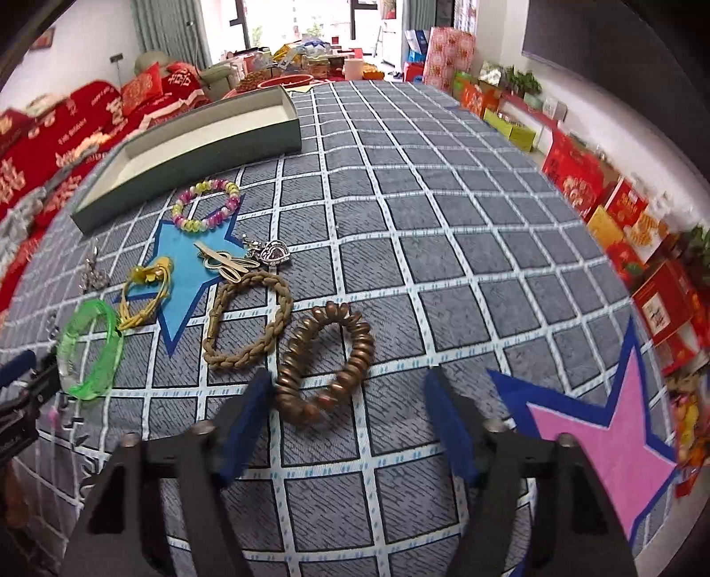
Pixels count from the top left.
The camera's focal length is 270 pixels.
Measured from the camera, the surface at column 390, row 497 is 9 cm away.
The Euclidean distance from the surface at column 301, row 340 to the surface at column 369, row 420 measures 5 cm.
The depth of the surface at column 267, row 220 is 19 cm.
Of the surface at column 488, row 481 and the surface at column 301, row 340, the more distant from the viewpoint is the surface at column 301, row 340.
The camera sees the surface at column 502, row 306 at a depth of 14 cm.
